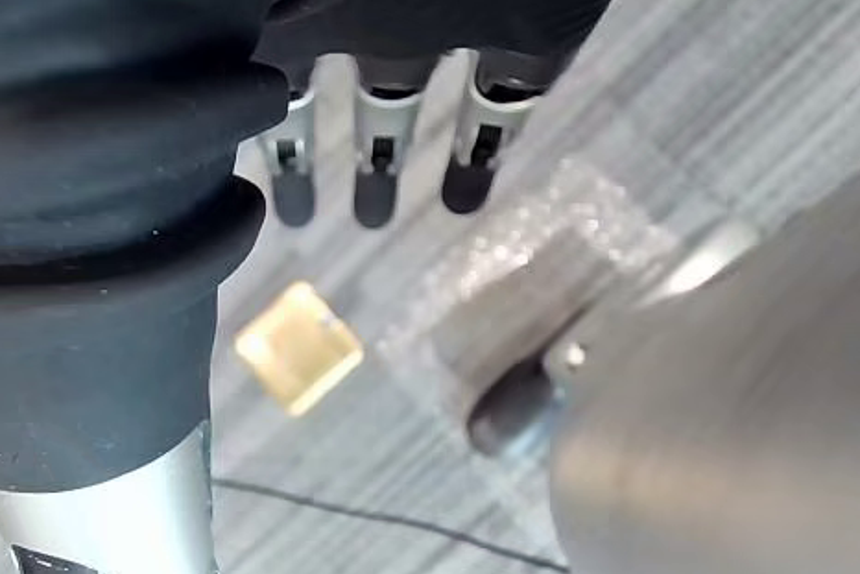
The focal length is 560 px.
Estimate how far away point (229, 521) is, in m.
0.60
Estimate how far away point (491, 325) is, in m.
0.58
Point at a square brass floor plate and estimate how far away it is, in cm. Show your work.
Location: (296, 347)
Opposite edges: (265, 310), (332, 386)
Span in the image = sqrt((332 - 265)^2 + (386 - 310)^2) = 101 px
Real span: about 10.8 cm
Depth = focal length * real span / span in the image = 560 * 10.8 / 101 = 59.9 cm
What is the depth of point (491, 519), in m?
0.54
